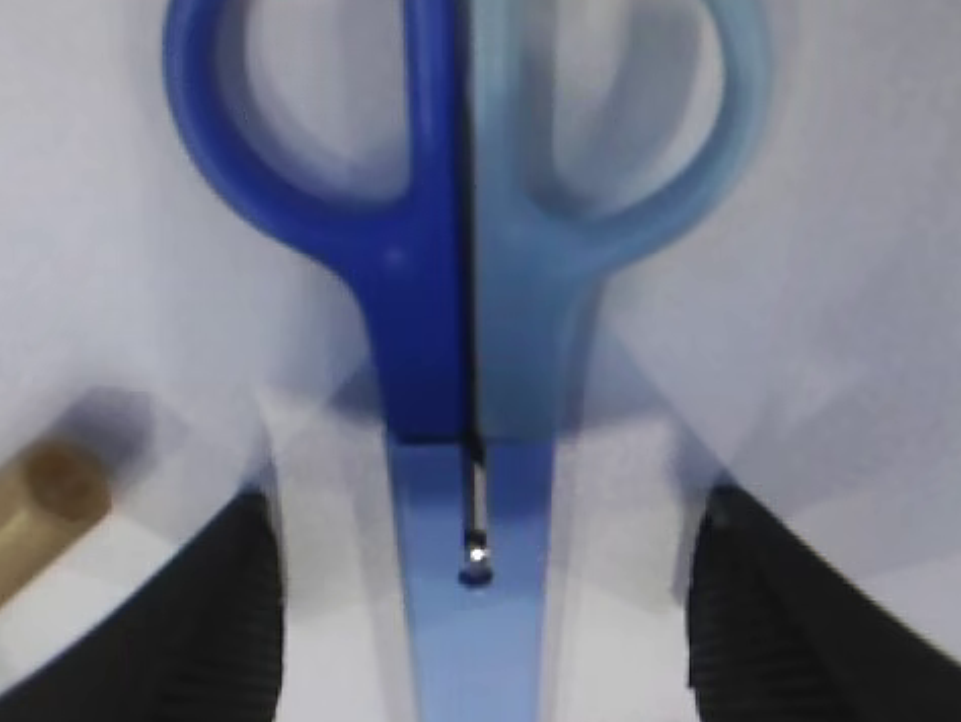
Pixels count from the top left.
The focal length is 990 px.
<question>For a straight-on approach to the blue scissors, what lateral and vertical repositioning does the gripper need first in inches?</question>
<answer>0.0 inches left, 1.3 inches up</answer>
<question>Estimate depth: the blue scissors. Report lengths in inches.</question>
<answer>3.9 inches</answer>
